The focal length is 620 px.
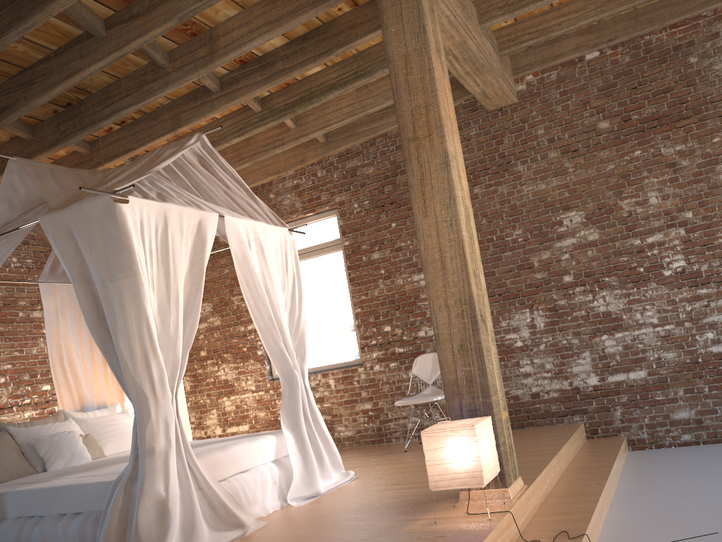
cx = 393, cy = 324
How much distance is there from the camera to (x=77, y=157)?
239 inches

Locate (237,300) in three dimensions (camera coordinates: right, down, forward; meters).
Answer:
(-1.87, -0.29, 7.56)

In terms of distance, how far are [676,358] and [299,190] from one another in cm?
436

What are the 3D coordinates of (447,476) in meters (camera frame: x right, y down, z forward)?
(0.30, 0.80, 3.29)

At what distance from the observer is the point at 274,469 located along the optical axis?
4529mm

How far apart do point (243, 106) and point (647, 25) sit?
3.75 m

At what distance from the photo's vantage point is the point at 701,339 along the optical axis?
545 centimetres

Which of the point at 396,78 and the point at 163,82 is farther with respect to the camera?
the point at 163,82

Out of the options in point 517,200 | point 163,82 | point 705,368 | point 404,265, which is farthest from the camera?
point 404,265

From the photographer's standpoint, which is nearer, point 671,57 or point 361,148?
point 671,57

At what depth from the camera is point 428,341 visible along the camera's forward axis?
21.4 ft

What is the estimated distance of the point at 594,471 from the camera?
180 inches

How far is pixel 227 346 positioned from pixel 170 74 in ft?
11.8

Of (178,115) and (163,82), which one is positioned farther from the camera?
(178,115)

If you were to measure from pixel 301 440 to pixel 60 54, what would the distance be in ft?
10.8

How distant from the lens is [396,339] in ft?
21.9

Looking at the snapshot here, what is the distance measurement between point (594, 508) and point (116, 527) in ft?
8.89

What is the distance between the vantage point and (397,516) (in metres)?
3.59

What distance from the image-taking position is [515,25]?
5431 mm

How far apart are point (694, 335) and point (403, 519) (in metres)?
3.39

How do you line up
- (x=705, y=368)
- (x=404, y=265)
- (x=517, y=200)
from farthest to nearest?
(x=404, y=265) > (x=517, y=200) > (x=705, y=368)

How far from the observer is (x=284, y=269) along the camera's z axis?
16.3 feet

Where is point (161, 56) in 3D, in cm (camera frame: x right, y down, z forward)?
(-174, -201, 467)
